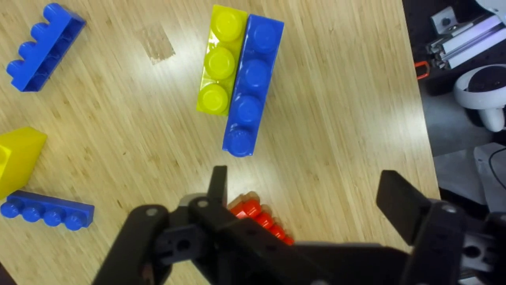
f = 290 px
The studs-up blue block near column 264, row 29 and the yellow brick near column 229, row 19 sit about 3.0 centimeters from each other.
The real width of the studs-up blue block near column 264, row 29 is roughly 2.9 centimeters.
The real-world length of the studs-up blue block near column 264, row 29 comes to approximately 11.9 centimeters.
